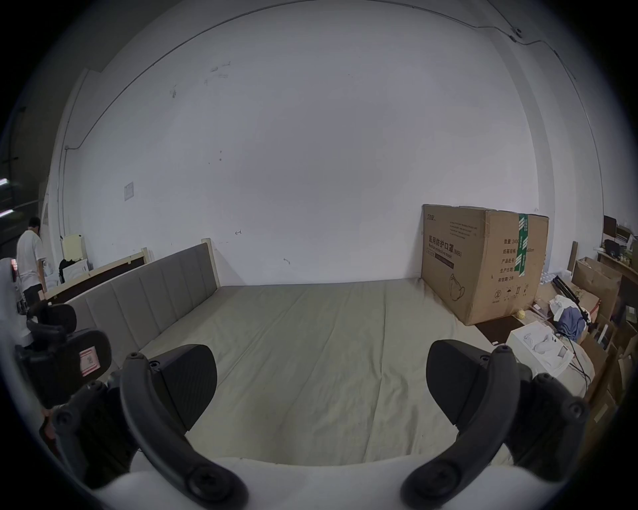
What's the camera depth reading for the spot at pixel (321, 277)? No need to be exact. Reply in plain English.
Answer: Close to 50 inches.
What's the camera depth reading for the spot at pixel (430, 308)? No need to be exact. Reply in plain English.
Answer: Close to 32 inches.
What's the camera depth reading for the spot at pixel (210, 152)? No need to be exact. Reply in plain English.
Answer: Close to 43 inches.
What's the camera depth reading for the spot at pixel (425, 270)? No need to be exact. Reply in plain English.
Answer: Close to 44 inches.
